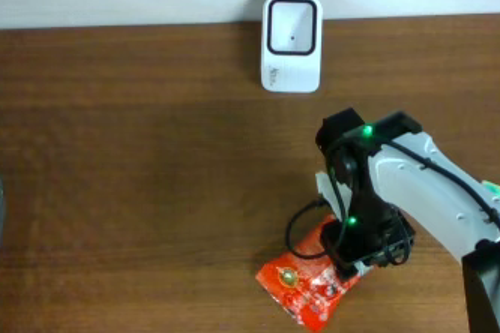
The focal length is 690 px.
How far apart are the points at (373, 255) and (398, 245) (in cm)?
3.6
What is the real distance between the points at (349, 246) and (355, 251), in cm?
0.9
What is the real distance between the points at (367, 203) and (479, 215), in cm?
21.0
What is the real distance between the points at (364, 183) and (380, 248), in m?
0.136
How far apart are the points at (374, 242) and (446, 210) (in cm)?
23.5
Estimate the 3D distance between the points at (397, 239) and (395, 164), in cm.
21.1
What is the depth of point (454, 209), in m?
0.568
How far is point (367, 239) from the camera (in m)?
0.800
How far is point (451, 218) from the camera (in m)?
0.567
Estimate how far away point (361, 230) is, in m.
0.793
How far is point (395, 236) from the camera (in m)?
0.834
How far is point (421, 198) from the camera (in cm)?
60.8
